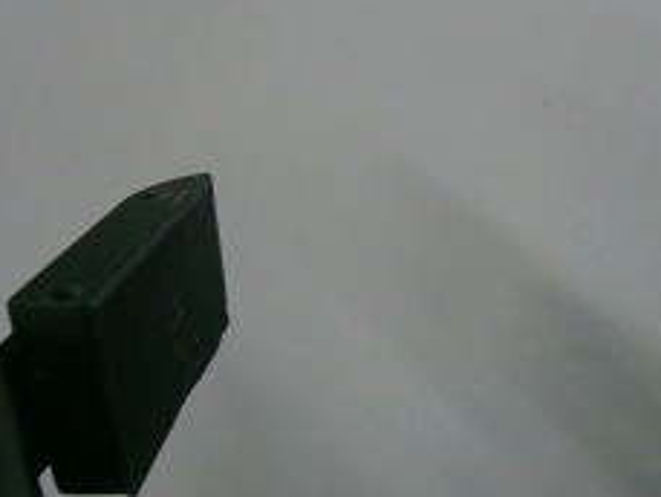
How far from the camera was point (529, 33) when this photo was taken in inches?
6.88

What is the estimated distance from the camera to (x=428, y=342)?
14.6 cm

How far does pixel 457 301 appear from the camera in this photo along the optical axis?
0.485ft

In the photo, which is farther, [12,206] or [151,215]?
[12,206]

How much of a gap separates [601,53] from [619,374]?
0.089 m

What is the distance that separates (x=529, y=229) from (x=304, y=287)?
59 mm

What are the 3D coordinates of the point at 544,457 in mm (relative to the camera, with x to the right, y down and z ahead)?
(44, 43, 126)

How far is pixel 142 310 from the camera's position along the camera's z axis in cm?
8.0

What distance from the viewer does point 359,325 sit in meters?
0.155

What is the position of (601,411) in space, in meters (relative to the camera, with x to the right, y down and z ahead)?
(0.057, 0.034, 0.126)

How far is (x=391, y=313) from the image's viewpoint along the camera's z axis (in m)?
0.153

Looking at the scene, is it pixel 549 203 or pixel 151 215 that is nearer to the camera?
pixel 151 215

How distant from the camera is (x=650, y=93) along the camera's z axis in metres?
0.153

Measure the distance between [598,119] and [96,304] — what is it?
133 mm

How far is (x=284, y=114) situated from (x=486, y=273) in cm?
8.3

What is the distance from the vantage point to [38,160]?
223mm

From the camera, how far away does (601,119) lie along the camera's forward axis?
6.09 inches

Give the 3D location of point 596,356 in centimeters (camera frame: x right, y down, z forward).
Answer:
(5.8, 2.4, 13.1)

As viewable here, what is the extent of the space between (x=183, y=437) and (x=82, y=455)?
8.6 cm

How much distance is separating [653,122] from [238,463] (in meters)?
0.131

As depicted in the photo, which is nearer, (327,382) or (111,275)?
(111,275)

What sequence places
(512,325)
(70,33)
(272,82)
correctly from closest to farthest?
(512,325), (272,82), (70,33)

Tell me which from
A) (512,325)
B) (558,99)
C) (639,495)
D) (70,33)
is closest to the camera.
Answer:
(639,495)
